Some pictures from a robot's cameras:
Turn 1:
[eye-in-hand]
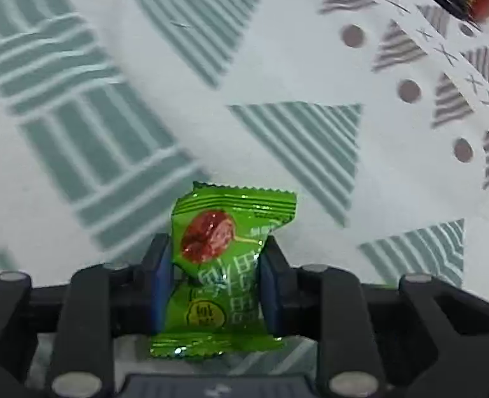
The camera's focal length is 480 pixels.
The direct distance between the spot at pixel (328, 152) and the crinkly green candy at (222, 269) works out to 10 centimeters.
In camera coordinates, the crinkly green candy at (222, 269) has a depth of 14 centimeters.
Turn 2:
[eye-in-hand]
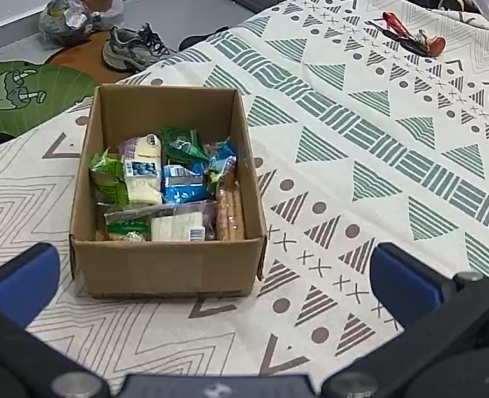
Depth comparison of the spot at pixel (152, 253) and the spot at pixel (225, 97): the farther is the spot at pixel (225, 97).
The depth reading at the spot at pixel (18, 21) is 135 centimeters.
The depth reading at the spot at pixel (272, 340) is 41 centimeters.
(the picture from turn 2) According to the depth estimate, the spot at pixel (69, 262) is 39 centimeters from the camera.
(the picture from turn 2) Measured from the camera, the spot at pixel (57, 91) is 126 centimeters away.
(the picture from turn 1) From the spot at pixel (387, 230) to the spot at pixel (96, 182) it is 13 centimeters.
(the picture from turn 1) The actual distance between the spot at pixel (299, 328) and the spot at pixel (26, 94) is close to 14 centimeters.
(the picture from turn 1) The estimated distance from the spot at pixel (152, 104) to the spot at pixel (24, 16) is 7 centimeters.
